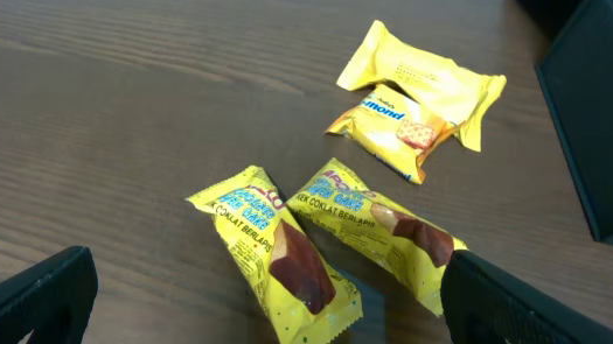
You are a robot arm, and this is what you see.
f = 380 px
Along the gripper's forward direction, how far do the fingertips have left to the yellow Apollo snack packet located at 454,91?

0.194 metres along the approach axis.

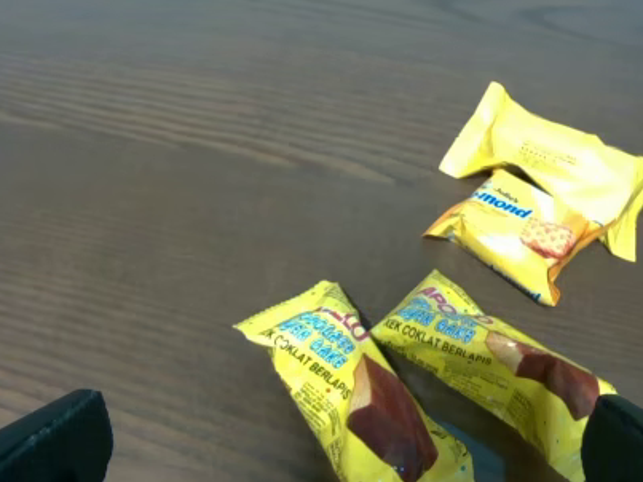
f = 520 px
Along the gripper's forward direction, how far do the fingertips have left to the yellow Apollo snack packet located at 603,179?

0.194 metres along the approach axis.

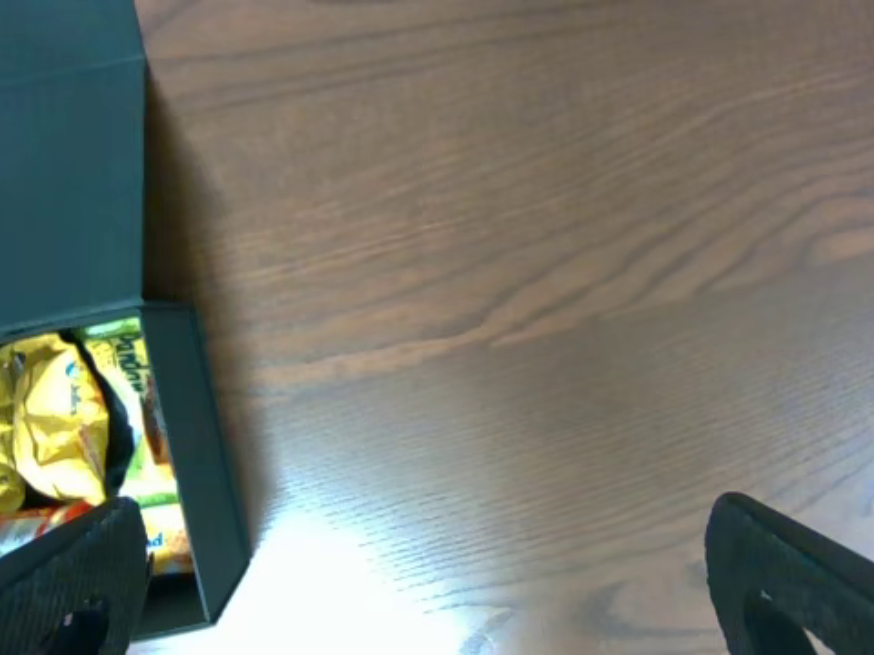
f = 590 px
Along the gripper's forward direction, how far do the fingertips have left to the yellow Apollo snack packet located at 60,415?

0.225 metres along the approach axis.

